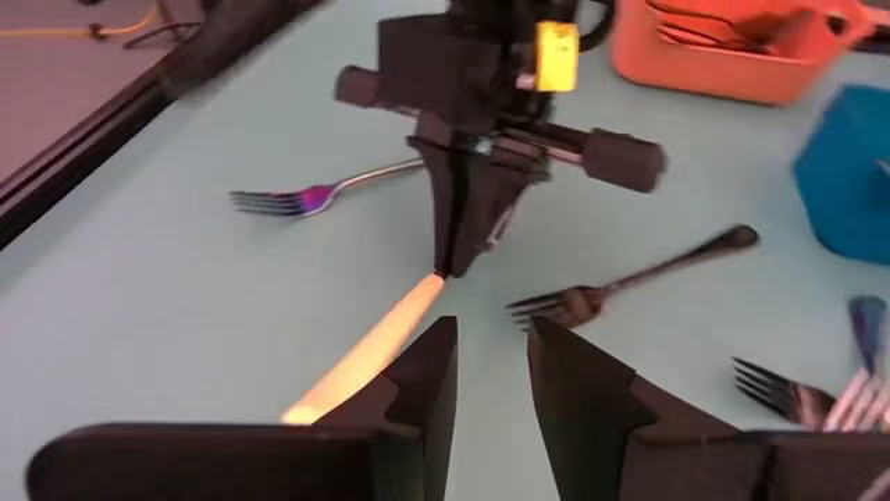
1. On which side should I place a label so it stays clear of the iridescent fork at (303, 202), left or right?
right
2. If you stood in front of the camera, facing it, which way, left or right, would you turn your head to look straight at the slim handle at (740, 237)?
left
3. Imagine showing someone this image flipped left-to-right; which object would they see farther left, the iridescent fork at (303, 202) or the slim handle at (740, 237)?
the slim handle
